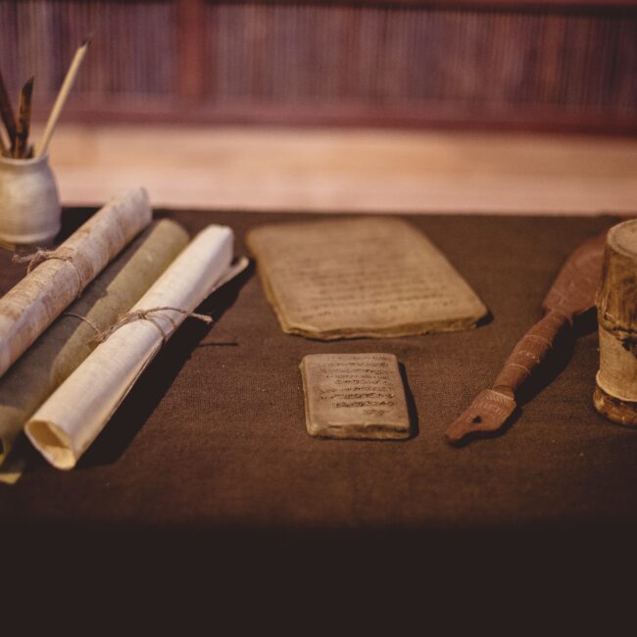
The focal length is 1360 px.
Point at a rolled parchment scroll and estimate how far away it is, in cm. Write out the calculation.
Location: (127, 351)
Edges: (41, 453), (229, 229)
Size in the image = √((229 - 41)² + (453 - 229)²) = 292 px
Actual size ≈ 23.0 cm
Depth = focal length × actual size / size in the image = 1360 × 23.0 / 292 = 107.1 cm
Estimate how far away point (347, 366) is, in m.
1.119
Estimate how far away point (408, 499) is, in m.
0.998
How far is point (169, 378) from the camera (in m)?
1.134
